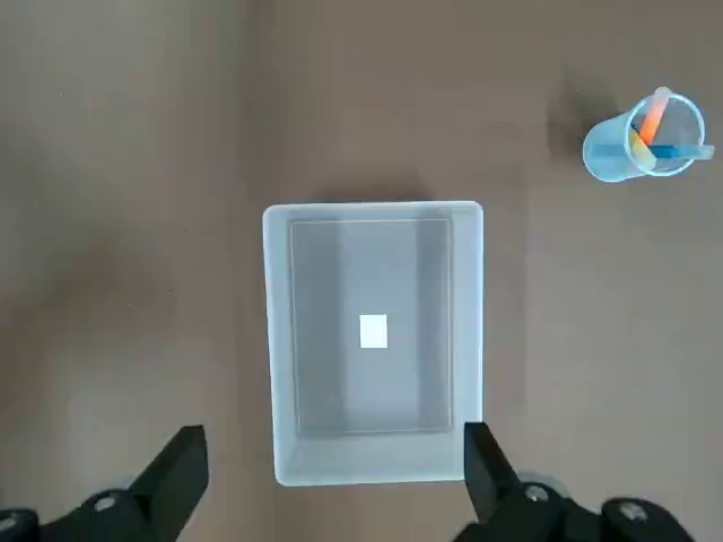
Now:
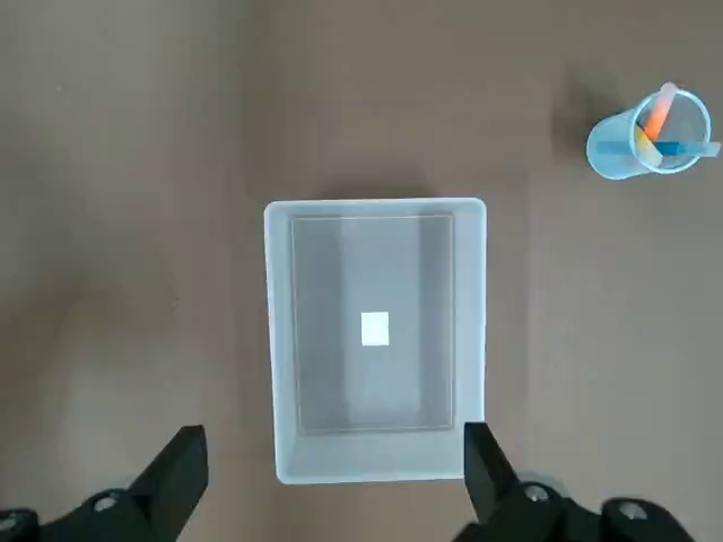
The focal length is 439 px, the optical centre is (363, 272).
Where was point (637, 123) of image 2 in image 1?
[632, 127]
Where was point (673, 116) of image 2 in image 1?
[667, 120]
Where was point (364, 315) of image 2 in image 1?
[362, 317]
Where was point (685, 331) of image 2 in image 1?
[681, 332]
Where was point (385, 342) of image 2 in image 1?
[383, 344]
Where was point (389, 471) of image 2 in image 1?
[387, 472]
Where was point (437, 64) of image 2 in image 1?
[434, 69]
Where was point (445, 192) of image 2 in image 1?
[443, 195]
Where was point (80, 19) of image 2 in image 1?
[81, 25]
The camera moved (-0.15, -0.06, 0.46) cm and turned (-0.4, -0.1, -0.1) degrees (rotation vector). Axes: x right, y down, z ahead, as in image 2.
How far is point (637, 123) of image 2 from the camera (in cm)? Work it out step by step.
In image 1: (632, 127)
Lens distortion: small
Corrected for the turn = (632, 127) rotated by (0.4, 0.1, 0.1) degrees = (634, 124)
Parallax in x = 634 - 637 = -3 px, too small to triangulate
Depth: about 49.8 cm
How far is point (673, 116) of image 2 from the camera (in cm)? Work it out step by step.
In image 1: (667, 120)
Lens distortion: small
Corrected for the turn = (667, 120) rotated by (0.4, 0.1, 0.1) degrees = (669, 117)
Parallax in x = 669 - 673 = -4 px, too small to triangulate
Depth: about 49.0 cm
